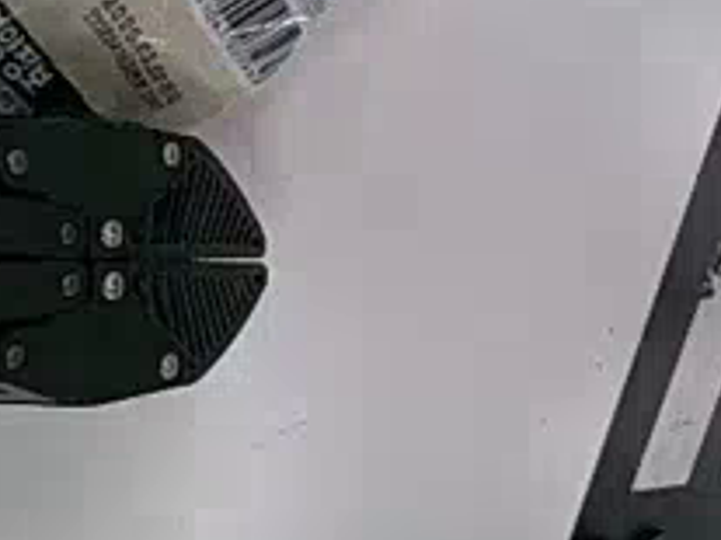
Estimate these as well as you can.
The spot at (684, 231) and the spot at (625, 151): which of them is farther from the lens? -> The spot at (684, 231).
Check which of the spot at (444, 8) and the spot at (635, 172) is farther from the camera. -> The spot at (635, 172).
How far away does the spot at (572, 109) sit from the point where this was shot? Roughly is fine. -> 12 inches.
